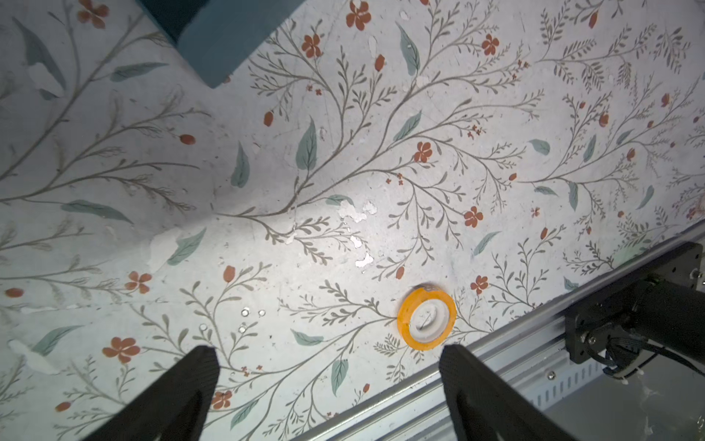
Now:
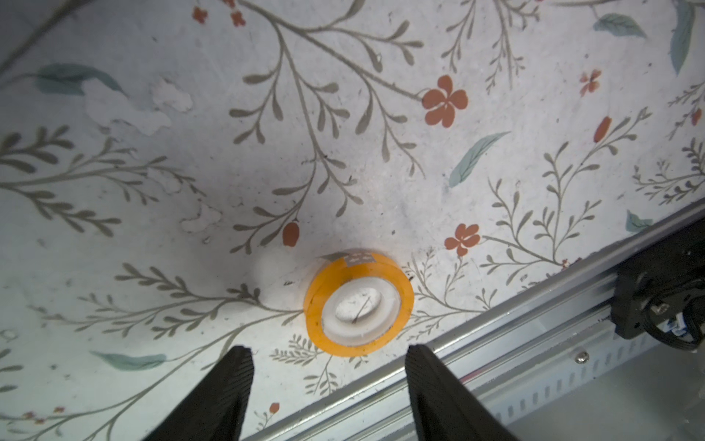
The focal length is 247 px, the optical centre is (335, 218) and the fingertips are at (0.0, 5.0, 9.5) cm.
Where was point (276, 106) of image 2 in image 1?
[407, 214]
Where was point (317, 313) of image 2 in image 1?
[407, 318]
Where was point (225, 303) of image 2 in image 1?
[361, 308]
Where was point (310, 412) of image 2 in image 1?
[385, 395]
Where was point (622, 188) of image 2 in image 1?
[559, 263]
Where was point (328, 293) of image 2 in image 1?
[414, 307]
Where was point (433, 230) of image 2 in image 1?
[465, 278]
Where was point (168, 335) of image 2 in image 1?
[329, 324]
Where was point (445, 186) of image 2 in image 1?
[472, 254]
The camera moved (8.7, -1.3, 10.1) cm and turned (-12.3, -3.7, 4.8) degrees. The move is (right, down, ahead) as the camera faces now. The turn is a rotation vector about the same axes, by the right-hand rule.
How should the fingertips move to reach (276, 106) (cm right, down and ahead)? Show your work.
Same point in image 1: (407, 214)
Lens distortion: small
Without the rotation = (407, 214) rotated by (12.3, 3.7, -4.8) degrees = (424, 152)
Shift in x = 424 - 276 = 148 px
Pixels from centre = 424 - 335 = 89 px
Depth = (focal length * move right - pixels from centre * move ahead) / shift = (247 * 8.7 - 89 * 10.1) / 148 = (2148.9 - 898.9) / 148 = 1250 / 148 = 8.4 cm
Right of the camera: about -2.0 cm
Down from the camera: about -3.6 cm
Offset = (right, down, depth) - fingertips = (-2.0, -3.6, 8.4) - (0.0, 5.0, 9.5) = (-2.0, -8.6, -1.1) cm
Between the fingers? no
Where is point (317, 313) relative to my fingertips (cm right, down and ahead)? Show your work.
Same point in image 1: (407, 318)
Lens distortion: small
Without the rotation = (407, 318) rotated by (12.3, 3.7, -4.8) degrees = (426, 255)
Shift in x = 426 - 317 = 109 px
Pixels from centre = 426 - 335 = 91 px
Depth = (focal length * move right - pixels from centre * move ahead) / shift = (247 * 8.7 - 91 * 10.1) / 109 = (2148.9 - 919.1) / 109 = 1229.8 / 109 = 11.3 cm
Right of the camera: about -0.8 cm
Down from the camera: about 4.1 cm
Offset = (right, down, depth) - fingertips = (-0.8, 4.1, 11.3) - (0.0, 5.0, 9.5) = (-0.8, -0.9, 1.8) cm
Between the fingers? no
